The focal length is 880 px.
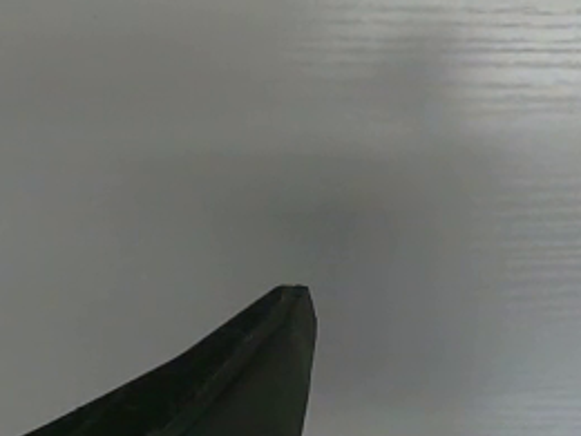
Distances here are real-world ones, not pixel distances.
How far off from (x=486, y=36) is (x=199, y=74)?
9.8 centimetres

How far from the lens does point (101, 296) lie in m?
0.328

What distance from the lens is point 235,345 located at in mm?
118

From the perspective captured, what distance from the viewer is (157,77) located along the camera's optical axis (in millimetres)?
312

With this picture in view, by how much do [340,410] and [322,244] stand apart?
61mm

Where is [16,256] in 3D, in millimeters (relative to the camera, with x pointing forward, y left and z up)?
(329, 92, -13)

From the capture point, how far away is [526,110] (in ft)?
0.969

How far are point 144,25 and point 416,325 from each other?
0.456ft

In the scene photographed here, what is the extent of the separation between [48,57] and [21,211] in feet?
0.177

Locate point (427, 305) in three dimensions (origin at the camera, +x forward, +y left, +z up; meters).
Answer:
(0.312, -0.049, -0.031)

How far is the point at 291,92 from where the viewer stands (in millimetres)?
306

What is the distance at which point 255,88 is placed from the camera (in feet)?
1.009

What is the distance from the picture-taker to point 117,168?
1.047 feet

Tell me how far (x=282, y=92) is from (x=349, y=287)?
0.072 metres

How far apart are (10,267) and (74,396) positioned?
5.1 cm

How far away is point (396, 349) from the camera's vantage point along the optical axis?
31.6 cm

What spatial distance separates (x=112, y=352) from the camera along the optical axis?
1.085 ft

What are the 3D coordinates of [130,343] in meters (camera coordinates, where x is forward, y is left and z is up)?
(0.329, 0.054, -0.044)
